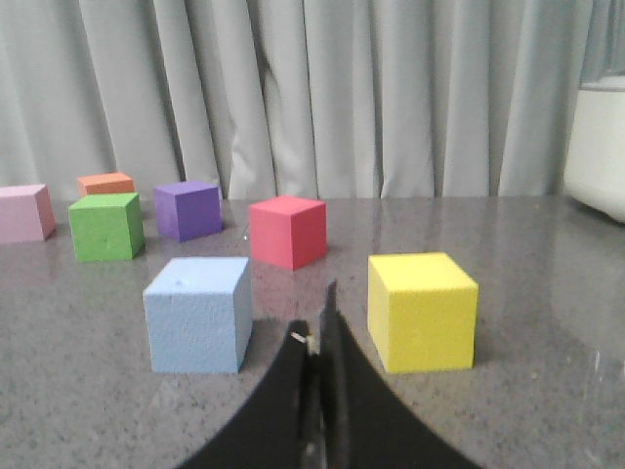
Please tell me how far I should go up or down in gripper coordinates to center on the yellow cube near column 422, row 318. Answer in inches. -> Down by 3.8 in.
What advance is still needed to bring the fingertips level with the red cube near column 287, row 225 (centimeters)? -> Approximately 35.6 cm.
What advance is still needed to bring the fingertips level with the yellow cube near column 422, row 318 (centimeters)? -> Approximately 17.6 cm.
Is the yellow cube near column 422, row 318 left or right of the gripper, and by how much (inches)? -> Right by 2.7 in.
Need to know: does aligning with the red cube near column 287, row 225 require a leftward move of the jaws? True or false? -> True.
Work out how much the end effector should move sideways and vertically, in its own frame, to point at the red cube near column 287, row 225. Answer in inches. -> Left by 1.1 in, down by 4.0 in.
